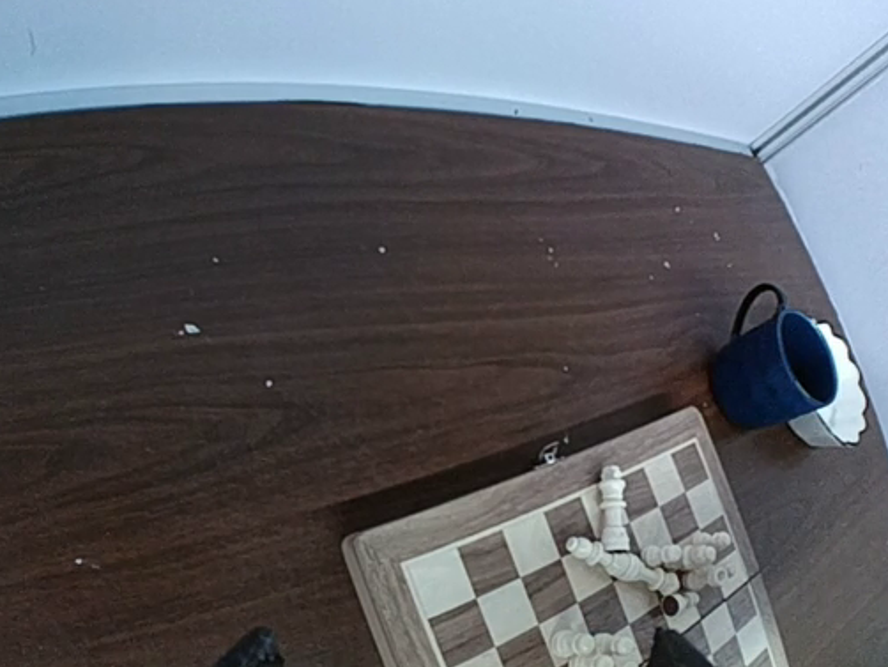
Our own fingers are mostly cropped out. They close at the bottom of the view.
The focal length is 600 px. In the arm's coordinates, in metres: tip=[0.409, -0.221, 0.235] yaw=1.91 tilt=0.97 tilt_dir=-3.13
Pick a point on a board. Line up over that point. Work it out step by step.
Board: at (388, 595)
Going straight down, the gripper lands at: (276, 637)
Offset right in the image ≈ 0.052 m
Offset up in the image ≈ 0.027 m
Image right, in the arm's axes = (cos(yaw), sin(yaw)) = (cos(1.91), sin(1.91)) = (-0.333, 0.943)
Image up, in the arm's axes = (-sin(yaw), cos(yaw)) = (-0.943, -0.333)
Move = offset right × image right + offset up × image up = 0.052 × (-0.333, 0.943) + 0.027 × (-0.943, -0.333) = (-0.043, 0.040) m
New position = tip + move = (0.409, -0.221) + (-0.043, 0.040) = (0.366, -0.181) m
Distance to move = √((-0.043)² + 0.040²) = 0.059 m
Already lined up (within 0.02 m)? 0.059 ≥ 0.02, so no
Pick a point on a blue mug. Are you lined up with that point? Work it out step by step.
Blue mug: at (777, 370)
Going straight down, the gripper lands at: (276, 637)
Offset right in the image ≈ 0.343 m
Offset up in the image ≈ 0.193 m
Image right, in the arm's axes = (cos(yaw), sin(yaw)) = (cos(1.91), sin(1.91)) = (-0.333, 0.943)
Image up, in the arm's axes = (-sin(yaw), cos(yaw)) = (-0.943, -0.333)
Move = offset right × image right + offset up × image up = 0.343 × (-0.333, 0.943) + 0.193 × (-0.943, -0.333) = (-0.296, 0.259) m
New position = tip + move = (0.409, -0.221) + (-0.296, 0.259) = (0.113, 0.038) m
Distance to move = √((-0.296)² + 0.259²) = 0.393 m
Lined up (within 0.02 m)? 0.393 ≥ 0.02, so no
